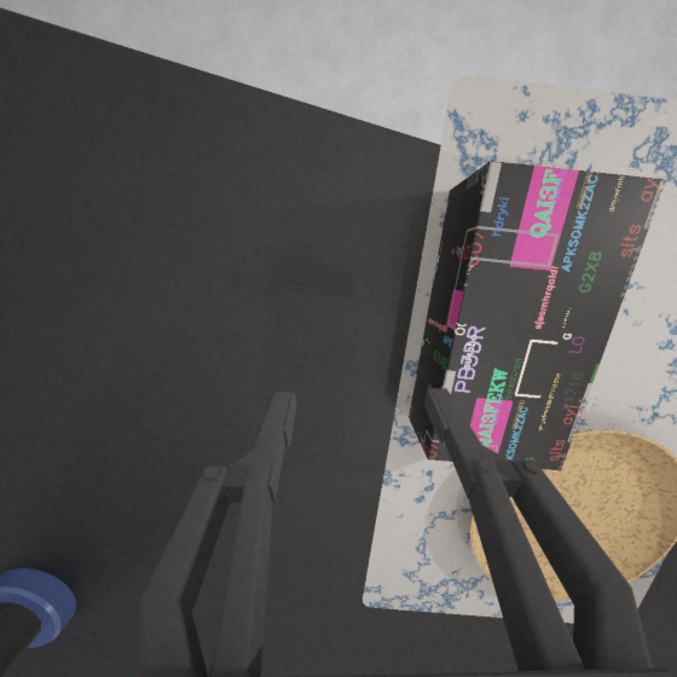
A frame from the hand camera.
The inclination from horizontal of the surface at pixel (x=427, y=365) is 90°.
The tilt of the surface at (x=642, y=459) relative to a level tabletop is 21°.
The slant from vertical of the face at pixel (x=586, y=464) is 90°.
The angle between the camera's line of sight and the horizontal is 75°.
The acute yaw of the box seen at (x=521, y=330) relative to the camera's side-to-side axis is 85°.
